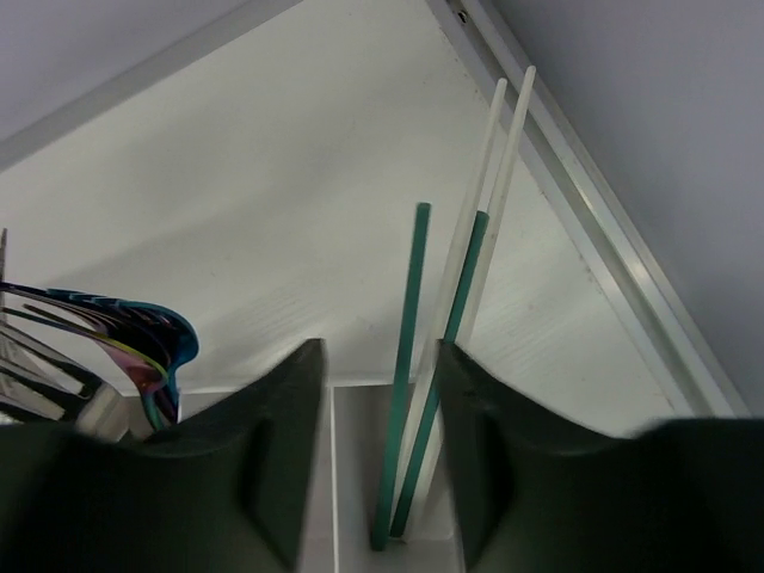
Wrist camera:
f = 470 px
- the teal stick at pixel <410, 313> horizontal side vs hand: right
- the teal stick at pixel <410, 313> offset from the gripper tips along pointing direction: 8.2 centimeters
